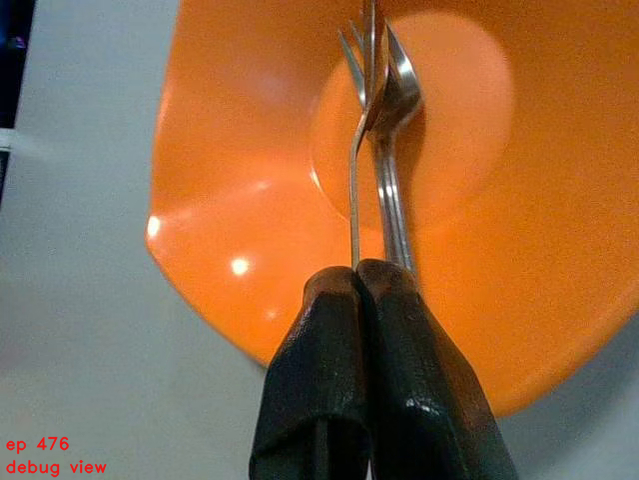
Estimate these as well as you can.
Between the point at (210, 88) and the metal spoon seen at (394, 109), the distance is 0.08 meters.
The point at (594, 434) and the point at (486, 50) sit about 0.12 meters from each other.
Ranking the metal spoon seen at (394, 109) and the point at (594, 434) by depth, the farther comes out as the metal spoon seen at (394, 109).
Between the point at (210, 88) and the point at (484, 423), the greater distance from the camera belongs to the point at (210, 88).
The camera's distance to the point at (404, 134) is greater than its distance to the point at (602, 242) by 0.07 meters.
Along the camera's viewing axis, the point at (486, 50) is 0.13 meters out.
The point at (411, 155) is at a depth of 0.15 meters.
